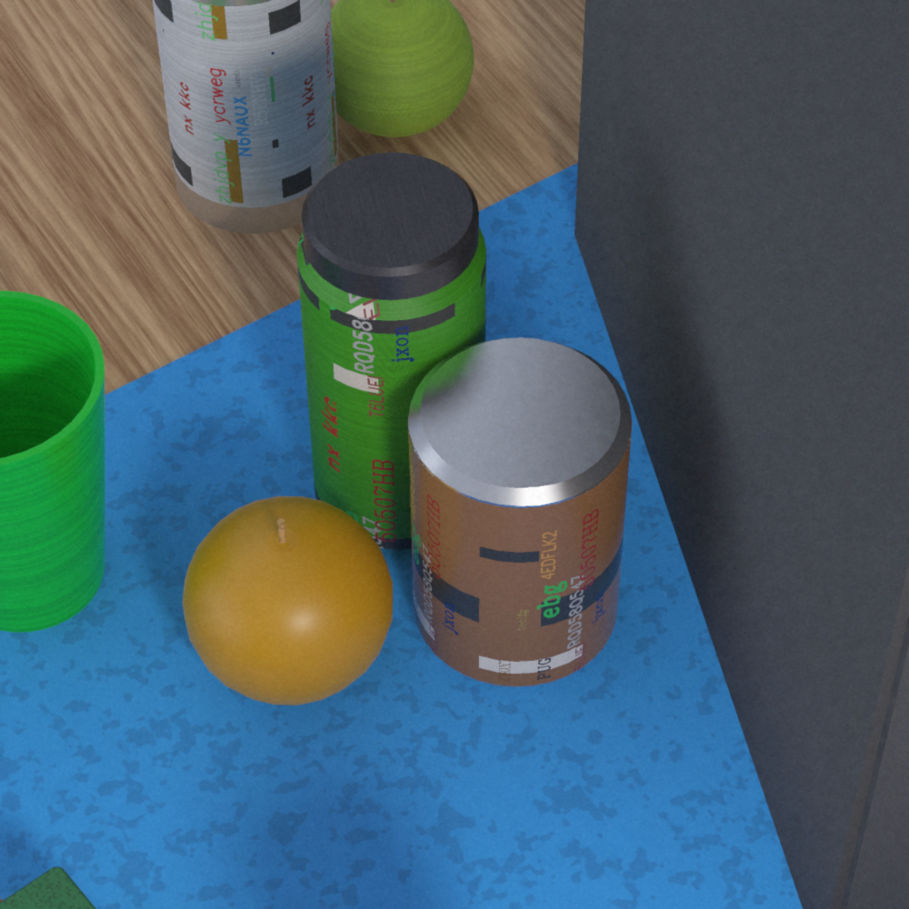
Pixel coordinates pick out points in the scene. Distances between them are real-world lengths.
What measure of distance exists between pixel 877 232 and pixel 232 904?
1.098 feet

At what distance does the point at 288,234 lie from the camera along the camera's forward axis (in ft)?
3.324

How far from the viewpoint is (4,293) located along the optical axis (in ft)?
2.760

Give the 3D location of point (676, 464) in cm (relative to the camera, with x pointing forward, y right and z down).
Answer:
(88.7, 8.1, 0.3)

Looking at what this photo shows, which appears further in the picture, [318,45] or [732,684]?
[318,45]

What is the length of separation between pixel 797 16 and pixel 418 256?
7.19 inches

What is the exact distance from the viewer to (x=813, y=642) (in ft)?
2.424

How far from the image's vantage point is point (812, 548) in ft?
2.372

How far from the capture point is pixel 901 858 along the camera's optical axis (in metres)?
0.746

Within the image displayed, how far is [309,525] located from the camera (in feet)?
2.711

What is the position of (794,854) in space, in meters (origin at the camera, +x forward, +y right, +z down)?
(0.805, 0.112, 0.132)

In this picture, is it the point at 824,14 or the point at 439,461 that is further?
the point at 439,461

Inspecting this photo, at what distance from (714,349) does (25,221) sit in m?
0.348

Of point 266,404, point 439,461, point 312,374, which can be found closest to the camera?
point 439,461

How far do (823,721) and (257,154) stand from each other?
0.366 m

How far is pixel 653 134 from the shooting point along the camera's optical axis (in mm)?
841

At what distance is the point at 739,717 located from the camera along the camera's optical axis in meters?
0.852
